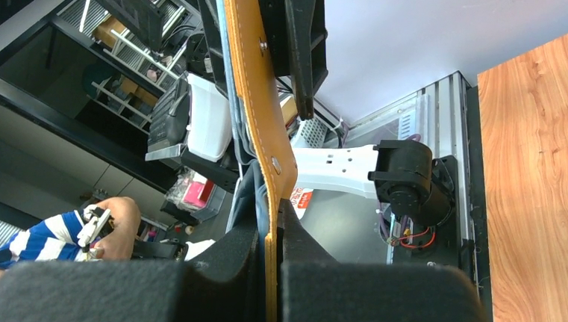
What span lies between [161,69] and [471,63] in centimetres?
403.9

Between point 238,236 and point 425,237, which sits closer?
point 238,236

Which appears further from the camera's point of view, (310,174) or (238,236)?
(310,174)

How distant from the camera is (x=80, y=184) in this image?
3.90 m

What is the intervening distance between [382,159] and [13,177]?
14.376 ft

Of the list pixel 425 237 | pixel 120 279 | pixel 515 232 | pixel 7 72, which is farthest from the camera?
pixel 7 72

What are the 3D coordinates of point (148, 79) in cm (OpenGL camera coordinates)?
(-171.8, 103.5, -409.5)

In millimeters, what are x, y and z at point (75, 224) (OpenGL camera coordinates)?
(-667, -203, -1022)

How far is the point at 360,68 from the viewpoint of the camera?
690 millimetres

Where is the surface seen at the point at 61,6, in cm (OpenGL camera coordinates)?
(-255.8, 177.8, -369.8)

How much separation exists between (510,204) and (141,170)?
13.377 ft

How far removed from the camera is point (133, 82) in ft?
13.54

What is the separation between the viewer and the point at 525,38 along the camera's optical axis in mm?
543

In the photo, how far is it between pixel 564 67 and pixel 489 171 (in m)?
0.19

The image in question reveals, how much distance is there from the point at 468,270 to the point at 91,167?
421.3 cm

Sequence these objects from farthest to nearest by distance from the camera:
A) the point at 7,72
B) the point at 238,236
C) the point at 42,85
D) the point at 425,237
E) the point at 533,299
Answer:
the point at 42,85, the point at 7,72, the point at 425,237, the point at 533,299, the point at 238,236

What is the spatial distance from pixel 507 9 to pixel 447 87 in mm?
157

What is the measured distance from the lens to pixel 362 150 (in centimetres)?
44.1

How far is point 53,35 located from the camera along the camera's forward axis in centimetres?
384.9

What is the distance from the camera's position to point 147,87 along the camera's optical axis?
413.5 cm

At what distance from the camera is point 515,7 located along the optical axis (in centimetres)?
51.2

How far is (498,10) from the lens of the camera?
1.716 ft

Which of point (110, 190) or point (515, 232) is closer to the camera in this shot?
point (515, 232)
